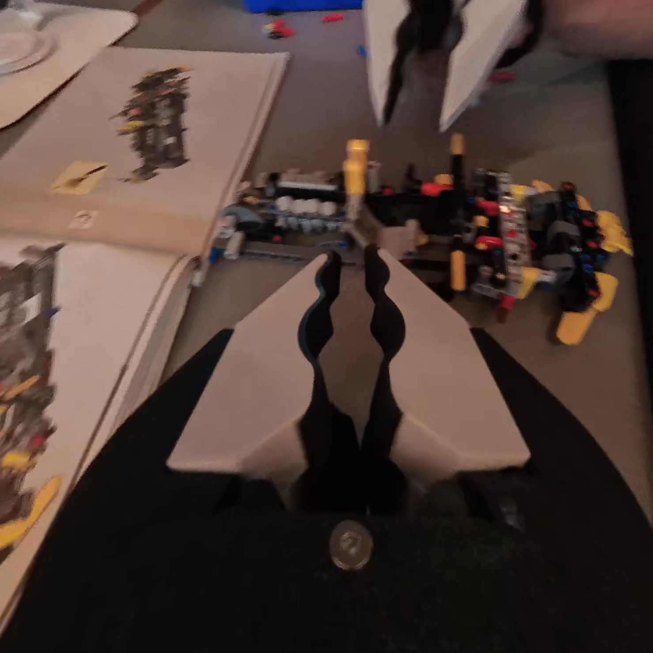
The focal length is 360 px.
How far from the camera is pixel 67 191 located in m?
0.267

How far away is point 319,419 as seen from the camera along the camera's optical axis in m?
0.076

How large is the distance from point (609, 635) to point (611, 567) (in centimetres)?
1.1

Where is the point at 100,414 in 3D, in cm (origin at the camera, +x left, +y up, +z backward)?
(10.6, -4.0, -18.5)

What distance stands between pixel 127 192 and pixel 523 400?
0.286m

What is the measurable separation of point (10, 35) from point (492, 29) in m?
0.487

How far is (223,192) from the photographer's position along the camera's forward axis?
0.839 feet

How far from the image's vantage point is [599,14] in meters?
0.231

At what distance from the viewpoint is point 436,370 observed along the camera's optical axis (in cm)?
8.3

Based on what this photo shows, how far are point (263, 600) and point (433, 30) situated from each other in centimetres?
25.6

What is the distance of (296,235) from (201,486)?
18.9cm

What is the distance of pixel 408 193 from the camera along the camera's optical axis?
0.198 m

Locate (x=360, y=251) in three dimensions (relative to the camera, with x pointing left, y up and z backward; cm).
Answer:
(-2.3, 4.8, -21.6)

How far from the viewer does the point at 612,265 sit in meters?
0.204

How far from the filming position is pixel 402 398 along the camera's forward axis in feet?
0.251

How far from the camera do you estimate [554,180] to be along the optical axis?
0.239 meters

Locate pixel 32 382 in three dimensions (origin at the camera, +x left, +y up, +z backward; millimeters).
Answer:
(145, -26, -195)

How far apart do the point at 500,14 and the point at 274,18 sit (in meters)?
0.354
